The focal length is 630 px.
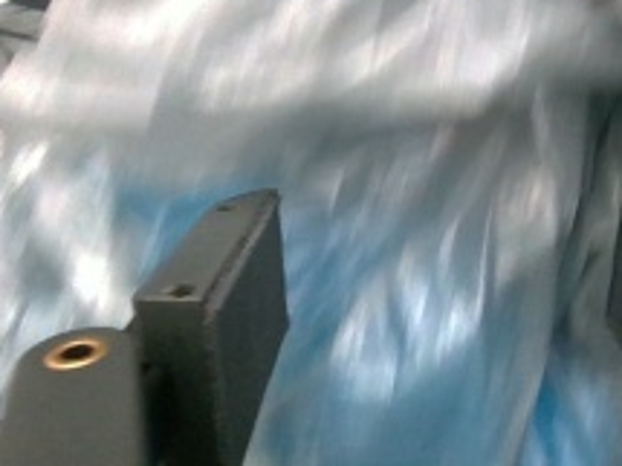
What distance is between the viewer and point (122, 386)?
71mm

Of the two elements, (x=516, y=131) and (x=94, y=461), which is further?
(x=516, y=131)

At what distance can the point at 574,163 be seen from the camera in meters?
0.13

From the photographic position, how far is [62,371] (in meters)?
0.07

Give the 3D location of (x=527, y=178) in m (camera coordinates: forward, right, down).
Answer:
(0.130, 0.047, -0.012)

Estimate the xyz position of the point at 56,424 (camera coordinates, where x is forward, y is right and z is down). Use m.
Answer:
(0.066, -0.025, 0.019)

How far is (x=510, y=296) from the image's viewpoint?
13.0 centimetres

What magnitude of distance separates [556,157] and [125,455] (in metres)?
0.10

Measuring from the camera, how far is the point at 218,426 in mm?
80

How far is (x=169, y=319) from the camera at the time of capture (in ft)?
0.26

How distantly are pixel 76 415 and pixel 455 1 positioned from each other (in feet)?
0.36

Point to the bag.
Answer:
(423, 201)

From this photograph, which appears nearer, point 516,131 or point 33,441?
point 33,441

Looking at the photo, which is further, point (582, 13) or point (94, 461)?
point (582, 13)

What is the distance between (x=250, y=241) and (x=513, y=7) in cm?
7.7

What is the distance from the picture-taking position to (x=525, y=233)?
129 mm

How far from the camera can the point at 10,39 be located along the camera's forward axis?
1.62 metres

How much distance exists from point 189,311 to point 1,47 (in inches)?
68.14
